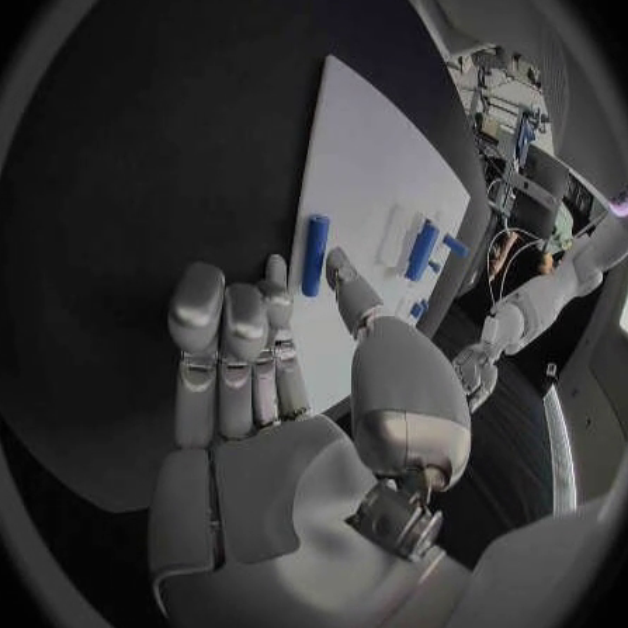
Which is the closer of the two, the surface at 184,214 or the surface at 451,225? Answer: the surface at 184,214
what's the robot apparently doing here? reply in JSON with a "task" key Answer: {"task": "reaching for a blue cylindrical piece on a white board"}
ok so the surface at 152,215 and the peg seen at 316,253, which one is further away from the camera in this shot Answer: the peg seen at 316,253
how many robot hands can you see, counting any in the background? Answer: two hands
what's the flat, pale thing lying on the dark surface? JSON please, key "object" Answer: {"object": "white board"}
